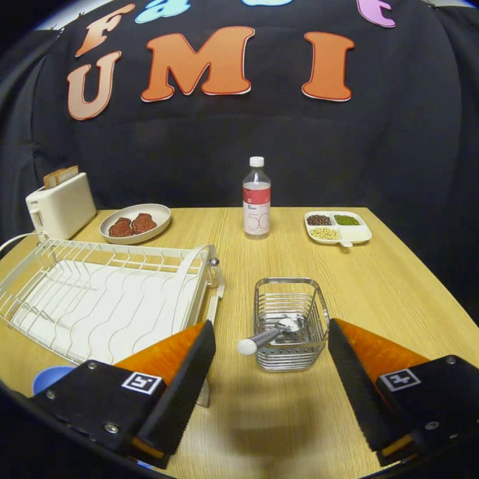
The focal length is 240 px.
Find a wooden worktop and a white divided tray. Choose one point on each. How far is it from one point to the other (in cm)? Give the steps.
Wooden worktop: pixel (399, 284), depth ≈ 35.6 cm
White divided tray: pixel (338, 228), depth ≈ 52.4 cm
Offset in the image plane ≈ 13.4 cm
Depth offset = 52.4 − 35.6 = 16.8 cm
Distance = √(offset in the image plane² + depth offset²) = √(13.4² + 16.8²) = 21.5 cm
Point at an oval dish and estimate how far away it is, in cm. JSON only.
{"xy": [135, 222], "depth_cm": 53.4}
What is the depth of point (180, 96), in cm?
55.8
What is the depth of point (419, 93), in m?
0.523
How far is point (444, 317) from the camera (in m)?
0.268
